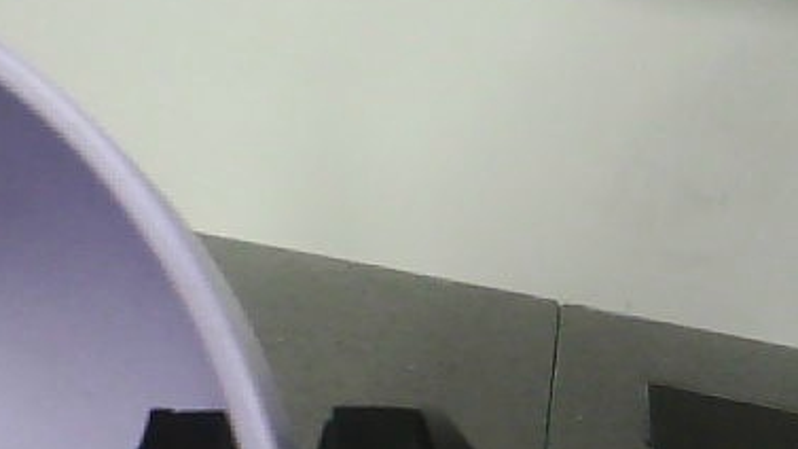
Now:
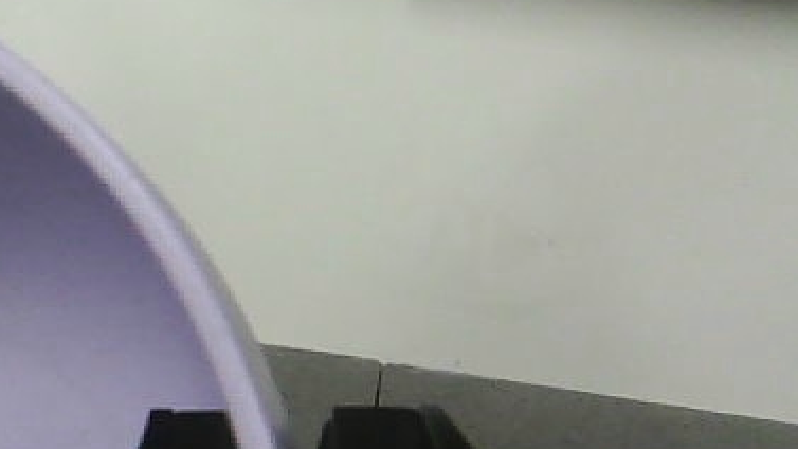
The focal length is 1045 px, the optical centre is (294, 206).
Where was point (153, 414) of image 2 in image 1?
on the gripper
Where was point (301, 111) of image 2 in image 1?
[506, 75]
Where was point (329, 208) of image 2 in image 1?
[523, 162]
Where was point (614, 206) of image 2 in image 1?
[785, 169]
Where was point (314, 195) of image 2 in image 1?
[511, 150]
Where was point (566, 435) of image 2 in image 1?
[729, 368]
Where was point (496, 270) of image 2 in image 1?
[671, 223]
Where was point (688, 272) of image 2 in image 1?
out of view
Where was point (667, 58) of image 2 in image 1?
out of view
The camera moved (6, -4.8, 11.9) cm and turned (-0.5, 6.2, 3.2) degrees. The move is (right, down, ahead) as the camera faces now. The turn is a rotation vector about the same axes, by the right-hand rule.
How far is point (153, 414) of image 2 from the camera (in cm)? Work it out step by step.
In image 1: it moves with the camera, so can't triangulate
Depth by eye: about 10.8 cm
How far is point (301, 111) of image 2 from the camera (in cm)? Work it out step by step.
In image 1: (506, 75)
Lens distortion: small
Corrected for the turn = (506, 75) rotated by (0.5, -6.2, -3.2) degrees = (383, 59)
Parallax in x = 383 - 301 = 82 px
Pixels from centre = 383 - 294 = 89 px
Depth = (focal length * move right - pixels from centre * move ahead) / parallax = (1045 * 6 - 89 * 11.9) / 82 = (6270 - 1059.1) / 82 = 5210.9 / 82 = 63.5 cm
